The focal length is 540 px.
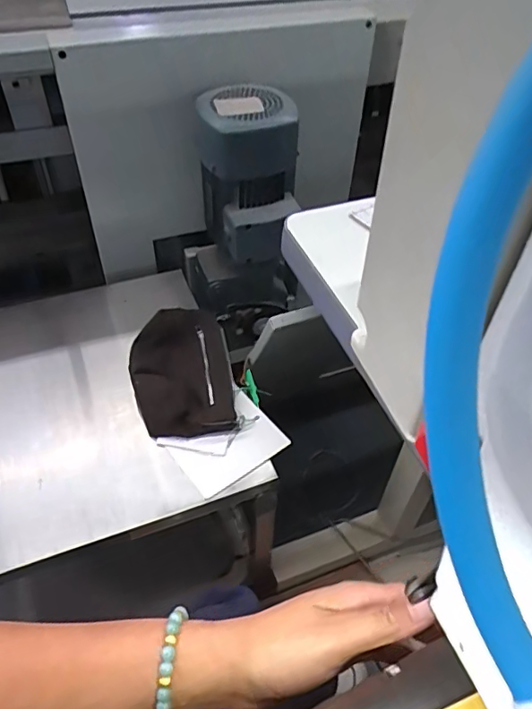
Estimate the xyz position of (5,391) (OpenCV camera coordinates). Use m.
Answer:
(-0.381, 0.054, 0.788)

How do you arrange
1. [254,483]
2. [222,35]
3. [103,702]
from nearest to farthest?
[103,702], [254,483], [222,35]

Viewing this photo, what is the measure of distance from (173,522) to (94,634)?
14.46 inches

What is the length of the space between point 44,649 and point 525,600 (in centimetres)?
27.1

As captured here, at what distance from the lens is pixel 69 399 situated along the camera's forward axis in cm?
77.6

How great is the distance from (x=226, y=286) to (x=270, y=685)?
30.31 inches

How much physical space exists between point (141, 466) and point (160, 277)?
1.215 feet

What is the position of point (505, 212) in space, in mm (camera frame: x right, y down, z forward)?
(33, -20, 75)

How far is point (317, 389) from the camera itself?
1.194m

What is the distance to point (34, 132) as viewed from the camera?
910 millimetres

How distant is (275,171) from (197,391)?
347 mm

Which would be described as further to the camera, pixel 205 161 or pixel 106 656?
pixel 205 161

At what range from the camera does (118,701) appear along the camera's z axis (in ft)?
0.928

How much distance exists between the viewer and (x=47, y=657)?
289 millimetres

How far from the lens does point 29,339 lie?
921mm

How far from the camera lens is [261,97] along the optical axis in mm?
801

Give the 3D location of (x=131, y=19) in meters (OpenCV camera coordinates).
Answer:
(-0.235, -0.586, 0.940)

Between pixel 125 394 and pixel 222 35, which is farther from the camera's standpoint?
pixel 222 35

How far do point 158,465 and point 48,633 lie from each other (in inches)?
15.90

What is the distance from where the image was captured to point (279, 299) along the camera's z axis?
102.1cm

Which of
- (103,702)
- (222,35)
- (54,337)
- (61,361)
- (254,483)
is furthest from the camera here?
(222,35)

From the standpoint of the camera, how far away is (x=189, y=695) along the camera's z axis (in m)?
0.285

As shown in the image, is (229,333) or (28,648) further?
(229,333)
